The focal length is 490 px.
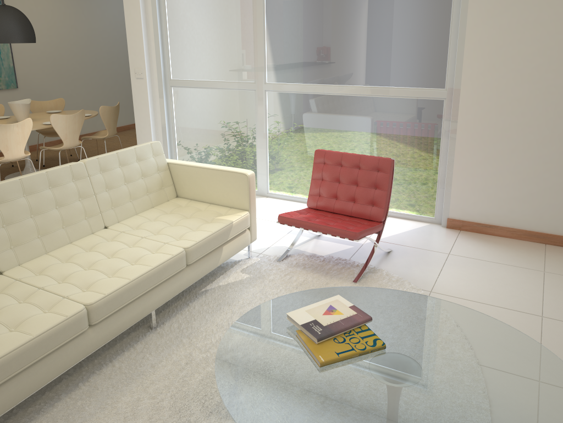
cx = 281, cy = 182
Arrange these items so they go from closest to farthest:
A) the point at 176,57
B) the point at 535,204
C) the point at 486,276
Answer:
the point at 486,276 → the point at 535,204 → the point at 176,57

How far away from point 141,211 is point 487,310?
258 cm

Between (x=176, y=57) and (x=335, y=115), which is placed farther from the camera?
(x=176, y=57)

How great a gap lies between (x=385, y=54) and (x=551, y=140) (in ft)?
5.23

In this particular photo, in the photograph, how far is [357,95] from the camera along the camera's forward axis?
4728mm

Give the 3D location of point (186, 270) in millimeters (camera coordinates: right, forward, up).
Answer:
(-621, 3185, -571)

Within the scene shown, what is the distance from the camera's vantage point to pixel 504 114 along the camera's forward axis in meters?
4.10

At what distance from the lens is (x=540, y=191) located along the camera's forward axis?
4118 millimetres

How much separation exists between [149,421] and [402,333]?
4.13 ft

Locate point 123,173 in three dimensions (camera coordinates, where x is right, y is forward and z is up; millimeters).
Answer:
(-1189, 3675, 71)

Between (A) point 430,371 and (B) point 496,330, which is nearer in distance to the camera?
(A) point 430,371

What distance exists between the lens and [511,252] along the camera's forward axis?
4.04 m

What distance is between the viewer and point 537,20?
381cm

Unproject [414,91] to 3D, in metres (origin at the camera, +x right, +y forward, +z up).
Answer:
(1.22, 4.45, 0.83)

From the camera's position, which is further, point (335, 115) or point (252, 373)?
point (335, 115)

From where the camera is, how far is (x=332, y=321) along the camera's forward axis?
2.28 meters

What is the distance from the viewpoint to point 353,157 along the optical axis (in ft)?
13.0

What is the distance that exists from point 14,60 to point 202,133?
12.7ft

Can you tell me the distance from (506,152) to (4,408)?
3941 mm

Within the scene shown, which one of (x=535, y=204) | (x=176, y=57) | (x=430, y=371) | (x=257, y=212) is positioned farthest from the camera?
(x=176, y=57)

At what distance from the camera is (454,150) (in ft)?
14.3

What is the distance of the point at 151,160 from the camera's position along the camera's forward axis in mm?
3932

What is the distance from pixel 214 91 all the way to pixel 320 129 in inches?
53.1
